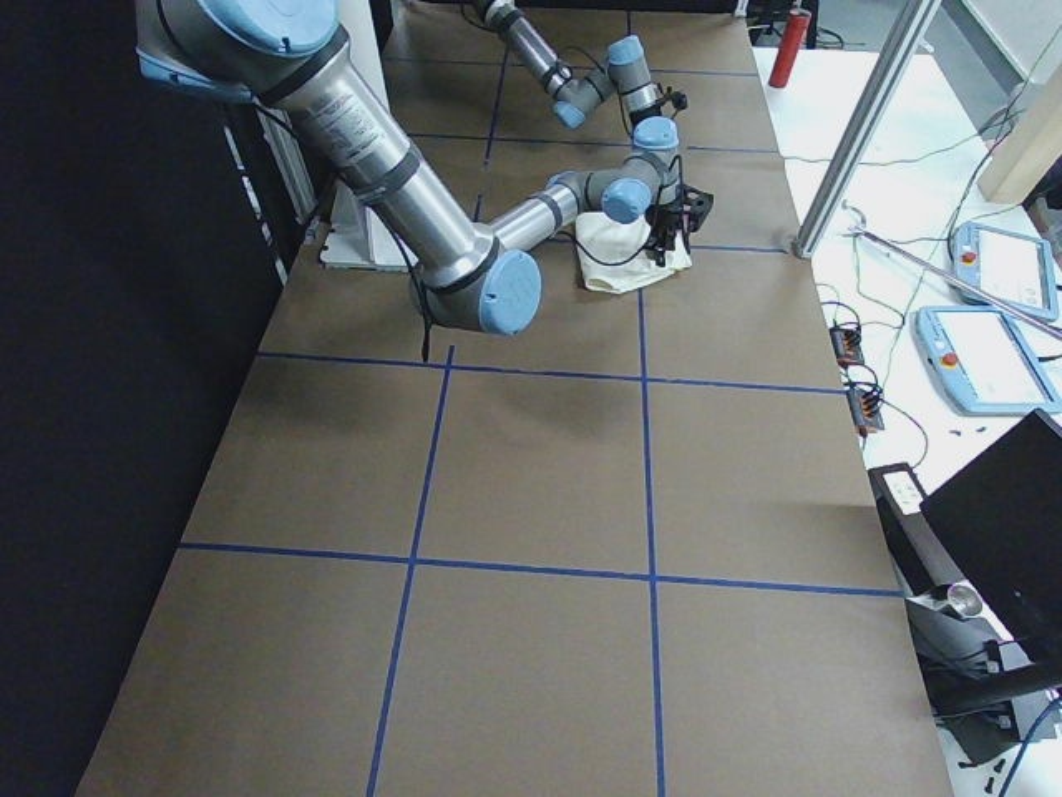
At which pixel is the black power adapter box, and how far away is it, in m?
(923, 562), 1.067 m
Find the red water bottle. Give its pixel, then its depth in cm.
(790, 45), 195.0 cm
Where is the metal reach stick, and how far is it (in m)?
(943, 271), 1.530 m
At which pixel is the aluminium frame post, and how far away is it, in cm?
(911, 29), 101.9 cm
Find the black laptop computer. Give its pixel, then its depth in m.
(998, 520), 0.876 m
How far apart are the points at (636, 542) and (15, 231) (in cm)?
95.3
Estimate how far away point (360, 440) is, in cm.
115.0
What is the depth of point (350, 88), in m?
0.63
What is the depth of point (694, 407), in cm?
119.4
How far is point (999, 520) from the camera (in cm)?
87.2
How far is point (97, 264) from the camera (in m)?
0.85
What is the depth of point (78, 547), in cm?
86.7
